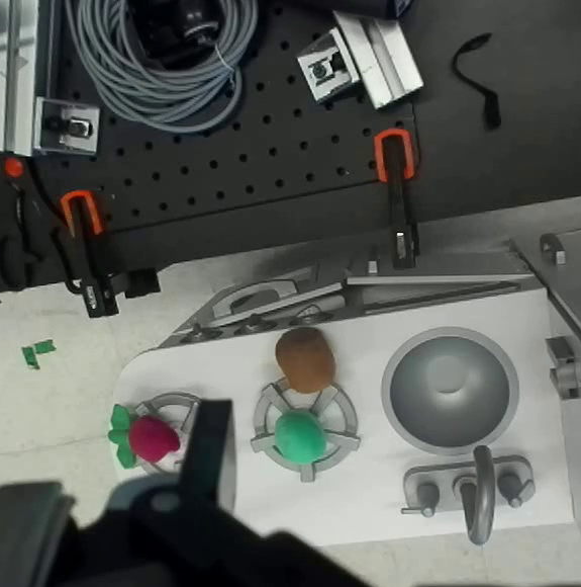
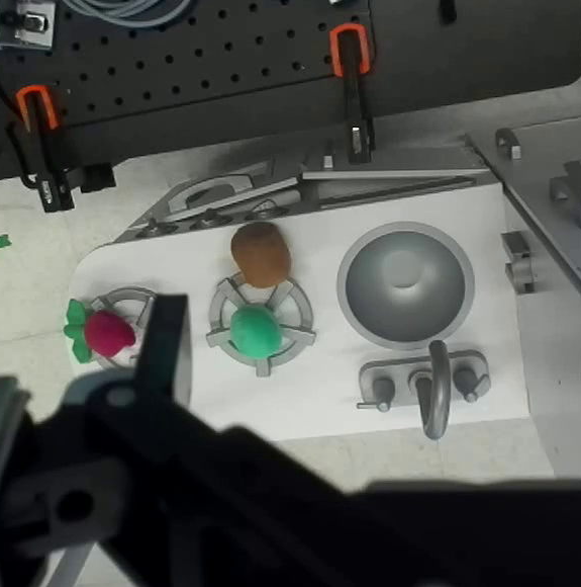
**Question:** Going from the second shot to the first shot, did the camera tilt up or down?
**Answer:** Up.

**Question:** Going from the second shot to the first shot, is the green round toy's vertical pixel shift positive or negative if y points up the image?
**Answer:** Negative.

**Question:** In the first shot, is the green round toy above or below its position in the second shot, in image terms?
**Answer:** Below.

